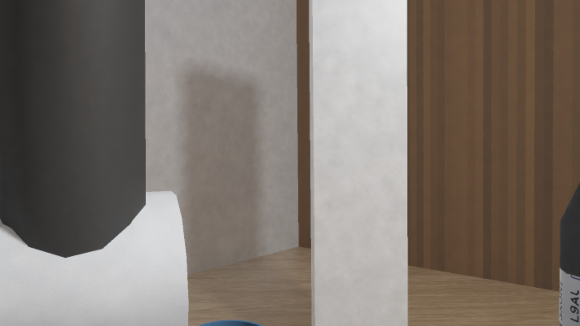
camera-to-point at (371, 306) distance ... 204.9 cm.
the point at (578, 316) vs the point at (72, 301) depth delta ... 13.9 cm.
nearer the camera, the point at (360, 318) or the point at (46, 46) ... The point at (46, 46).
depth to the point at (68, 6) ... 26.2 cm.
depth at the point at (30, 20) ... 26.1 cm.
